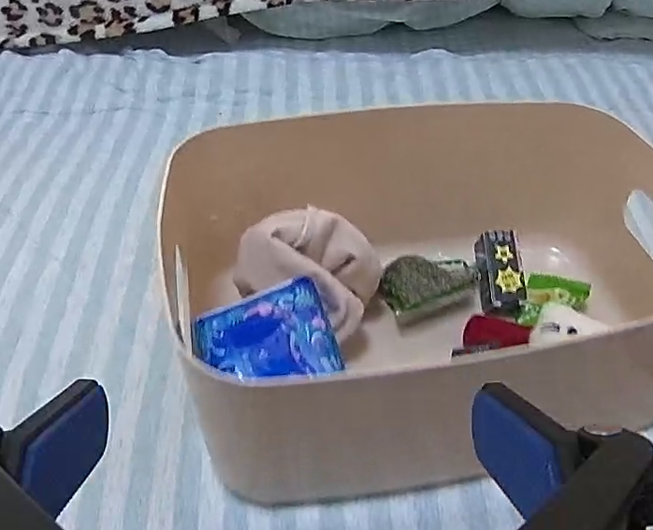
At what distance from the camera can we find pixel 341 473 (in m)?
0.317

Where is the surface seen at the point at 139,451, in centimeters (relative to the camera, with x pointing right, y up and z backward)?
(-9.8, -10.0, -35.5)

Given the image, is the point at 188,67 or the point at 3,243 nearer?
the point at 3,243

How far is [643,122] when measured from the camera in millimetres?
624

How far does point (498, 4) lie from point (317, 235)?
0.592 meters

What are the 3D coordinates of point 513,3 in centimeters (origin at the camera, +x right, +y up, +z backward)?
(22.5, 30.8, -77.0)

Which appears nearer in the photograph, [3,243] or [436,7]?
[3,243]

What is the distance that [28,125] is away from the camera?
593 millimetres

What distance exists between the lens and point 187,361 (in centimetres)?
27.0

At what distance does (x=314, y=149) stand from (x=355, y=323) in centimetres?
11.1

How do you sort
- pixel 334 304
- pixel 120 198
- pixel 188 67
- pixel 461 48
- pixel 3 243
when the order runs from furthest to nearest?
pixel 461 48, pixel 188 67, pixel 120 198, pixel 3 243, pixel 334 304

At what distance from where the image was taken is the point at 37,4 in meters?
0.653

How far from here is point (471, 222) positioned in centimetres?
47.9

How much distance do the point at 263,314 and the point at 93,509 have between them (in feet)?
0.445

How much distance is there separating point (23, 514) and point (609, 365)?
28.0 centimetres

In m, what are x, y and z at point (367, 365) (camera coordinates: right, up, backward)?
(0.025, -0.061, -0.417)

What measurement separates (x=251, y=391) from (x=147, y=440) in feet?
0.417

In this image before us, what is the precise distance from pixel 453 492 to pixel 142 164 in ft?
1.171

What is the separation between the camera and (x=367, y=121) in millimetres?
424

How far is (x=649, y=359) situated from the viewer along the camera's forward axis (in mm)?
307

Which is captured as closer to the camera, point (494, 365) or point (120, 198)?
point (494, 365)

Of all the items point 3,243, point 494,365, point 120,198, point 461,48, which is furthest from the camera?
point 461,48

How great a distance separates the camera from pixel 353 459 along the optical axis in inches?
12.16
